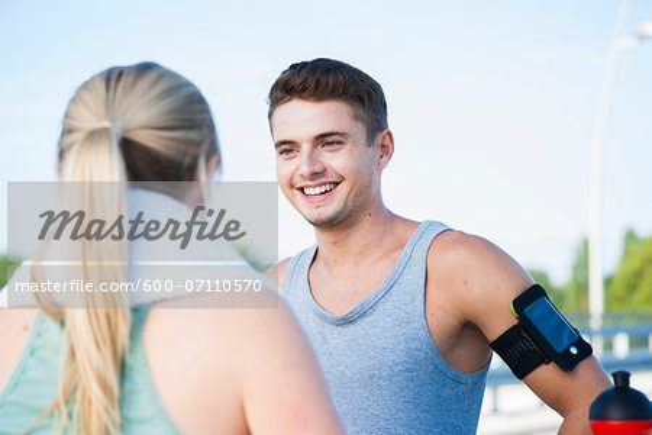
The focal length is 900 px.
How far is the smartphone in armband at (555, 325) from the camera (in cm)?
274.6
